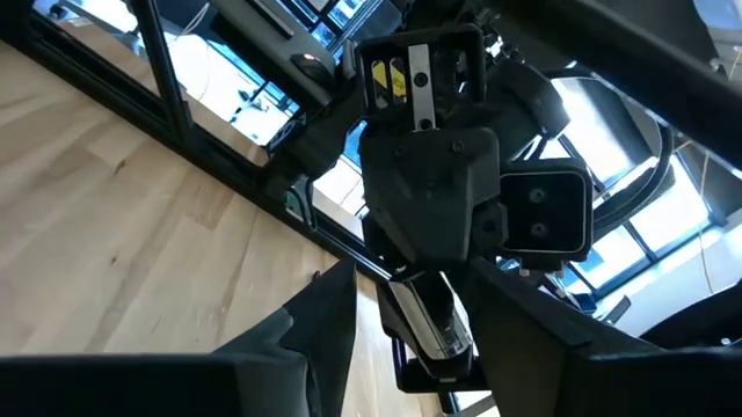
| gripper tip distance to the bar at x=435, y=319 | 1 inch |
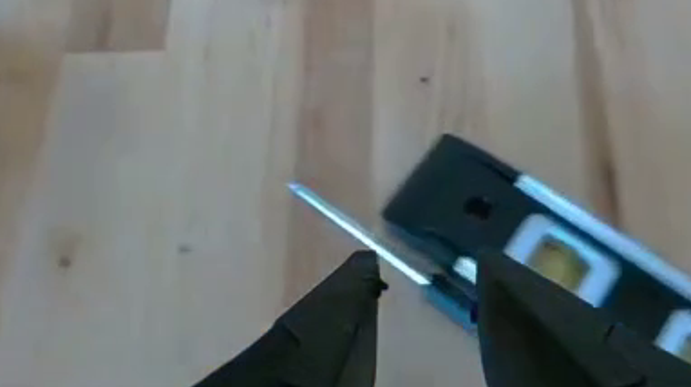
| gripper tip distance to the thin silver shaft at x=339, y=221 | 4 inches |
